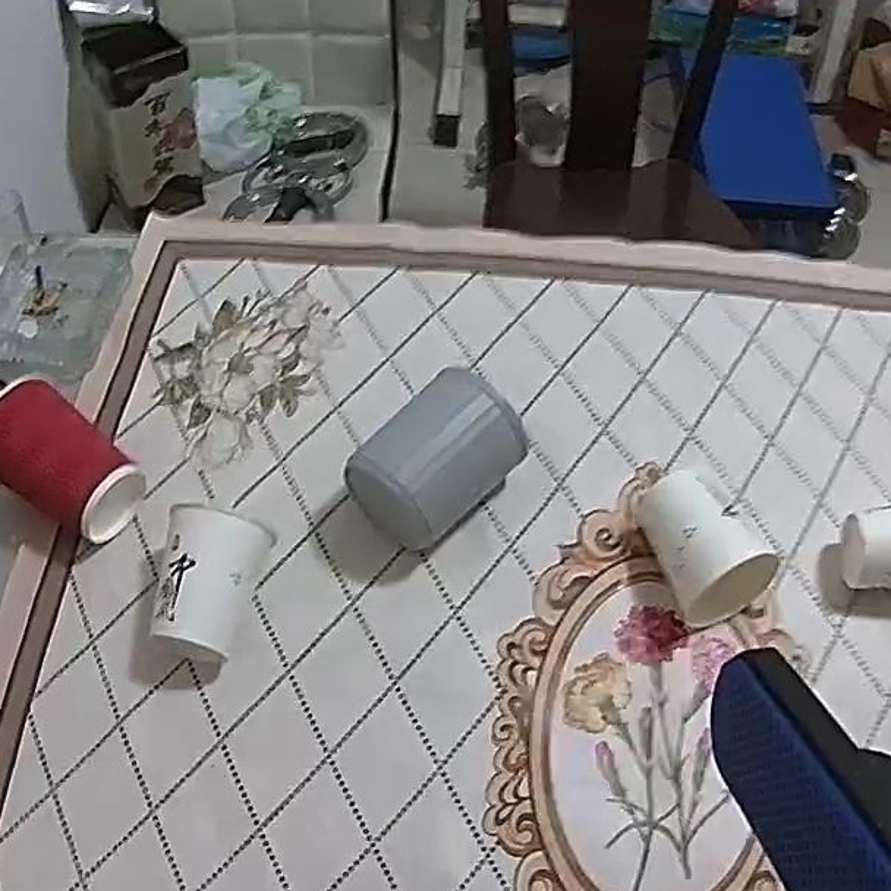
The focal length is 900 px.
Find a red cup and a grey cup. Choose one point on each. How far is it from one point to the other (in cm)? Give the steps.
Red cup: pixel (49, 456), depth ≈ 59.8 cm
Grey cup: pixel (434, 453), depth ≈ 57.0 cm
Difference in the image plane ≈ 26.0 cm
Depth difference = 59.8 - 57.0 = 2.8 cm
Distance = √(difference in the image plane² + depth difference²) = √(26.0² + 2.8²) = 26.2 cm
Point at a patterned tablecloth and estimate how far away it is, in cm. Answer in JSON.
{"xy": [361, 805], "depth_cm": 50.2}
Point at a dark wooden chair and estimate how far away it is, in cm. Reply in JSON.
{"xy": [603, 43], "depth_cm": 122.4}
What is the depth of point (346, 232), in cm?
81.8
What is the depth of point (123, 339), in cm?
75.4
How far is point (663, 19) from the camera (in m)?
1.903
